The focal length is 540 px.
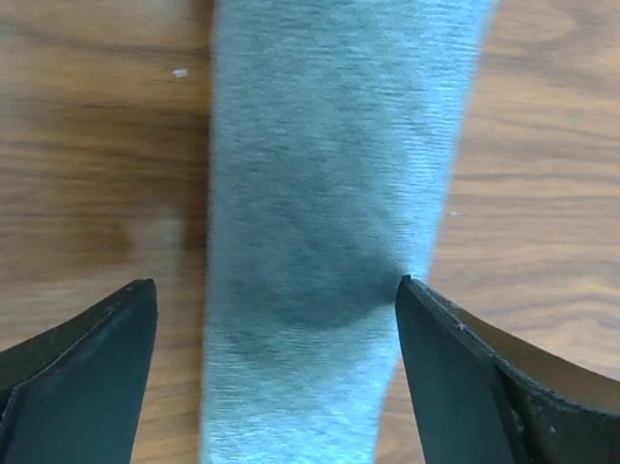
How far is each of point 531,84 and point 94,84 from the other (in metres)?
0.137

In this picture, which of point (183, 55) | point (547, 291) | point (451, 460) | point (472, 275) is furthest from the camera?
point (547, 291)

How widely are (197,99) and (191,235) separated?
43 millimetres

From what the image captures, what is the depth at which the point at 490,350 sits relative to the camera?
0.315ft

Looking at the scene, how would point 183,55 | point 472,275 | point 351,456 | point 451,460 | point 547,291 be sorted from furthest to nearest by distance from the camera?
point 547,291 → point 472,275 → point 351,456 → point 183,55 → point 451,460

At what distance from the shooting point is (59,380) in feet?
0.280

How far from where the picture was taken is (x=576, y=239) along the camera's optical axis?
237 millimetres

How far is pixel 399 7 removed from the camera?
11.5 cm

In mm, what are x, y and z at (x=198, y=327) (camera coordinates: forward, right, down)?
(184, -38, 33)

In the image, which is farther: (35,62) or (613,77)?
(613,77)

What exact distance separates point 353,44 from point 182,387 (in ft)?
0.454

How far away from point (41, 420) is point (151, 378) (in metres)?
0.112

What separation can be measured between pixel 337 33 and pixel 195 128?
5.0cm

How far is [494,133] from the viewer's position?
187mm

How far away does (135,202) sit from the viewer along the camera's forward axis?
15.0 cm

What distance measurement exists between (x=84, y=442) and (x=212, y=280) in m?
0.058

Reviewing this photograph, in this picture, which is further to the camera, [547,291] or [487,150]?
[547,291]

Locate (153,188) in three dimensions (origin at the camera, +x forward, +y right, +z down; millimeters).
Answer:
(150, -44, -12)

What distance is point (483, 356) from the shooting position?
94 millimetres

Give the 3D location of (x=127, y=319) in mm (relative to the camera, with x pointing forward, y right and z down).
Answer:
(122, -42, 20)

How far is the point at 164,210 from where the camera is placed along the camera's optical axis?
15.5 cm

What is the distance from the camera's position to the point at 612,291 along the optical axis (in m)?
0.271

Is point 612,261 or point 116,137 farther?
point 612,261
